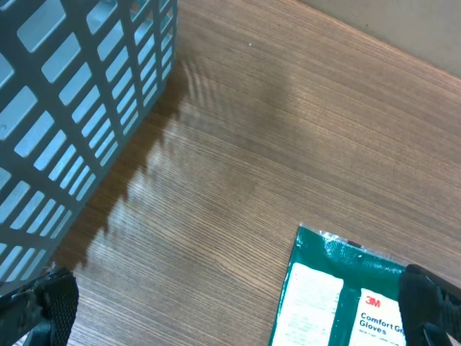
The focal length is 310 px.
(1) Which side, left or right, should the arm veer to deliberately nudge the grey basket at (52, 67)?
a: left
b: right
Solution: a: left
(2) To close up the packing gap between the gripper and the package, which direction should the package be pushed, as seen from the camera, right or left?
a: left
b: right
Solution: a: left
